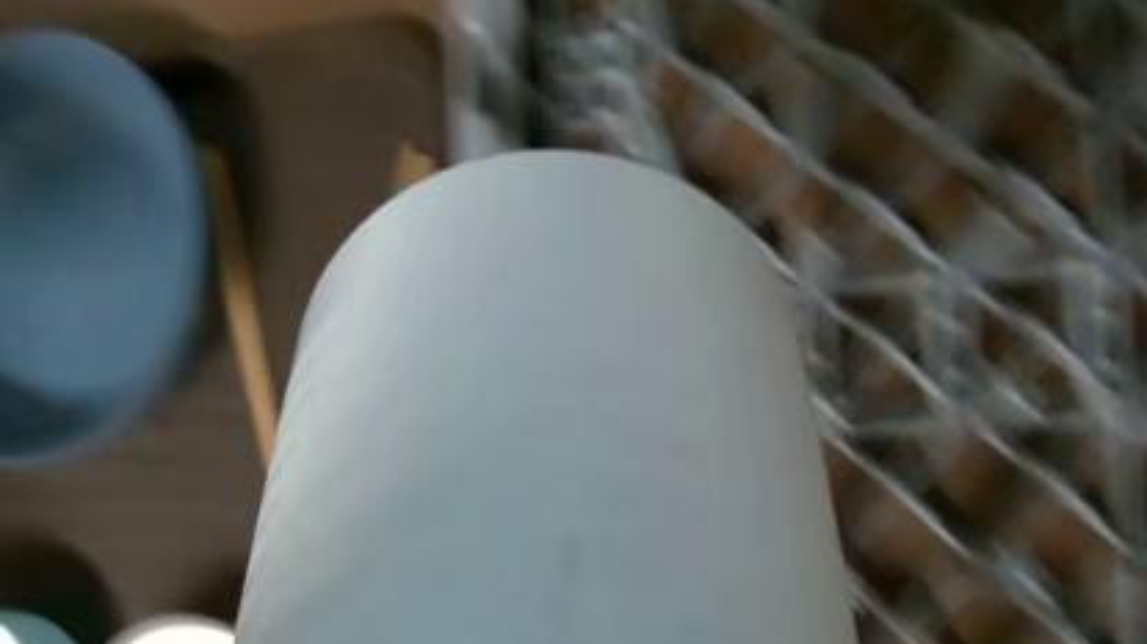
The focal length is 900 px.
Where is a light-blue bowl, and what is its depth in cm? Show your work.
Pixel: (37, 228)
Opposite edges: (34, 34), (34, 462)
Apparent size = 462 − 34 = 428 px
Actual size ≈ 20.3 cm
Depth = focal length × actual size / apparent size = 900 × 20.3 / 428 = 42.7 cm
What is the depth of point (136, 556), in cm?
45.0
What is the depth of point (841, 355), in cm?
35.4
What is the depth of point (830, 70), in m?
0.36
